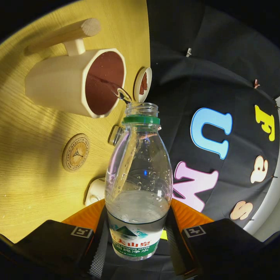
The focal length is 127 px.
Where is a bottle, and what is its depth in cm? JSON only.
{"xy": [138, 175], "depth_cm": 9.3}
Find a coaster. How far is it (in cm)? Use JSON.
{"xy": [75, 152], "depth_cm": 26.8}
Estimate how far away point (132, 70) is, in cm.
42.0
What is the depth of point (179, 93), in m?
0.737
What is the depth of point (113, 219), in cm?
9.4
